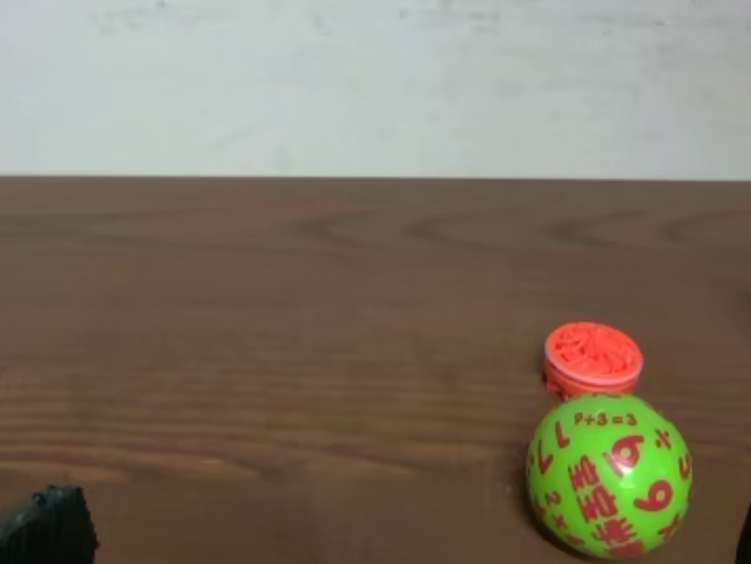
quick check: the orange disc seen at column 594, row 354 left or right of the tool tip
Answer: right
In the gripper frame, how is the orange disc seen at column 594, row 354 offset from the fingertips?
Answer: right: 102 millimeters, down: 125 millimeters and forward: 242 millimeters
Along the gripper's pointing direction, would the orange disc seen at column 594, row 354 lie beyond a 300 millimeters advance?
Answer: no
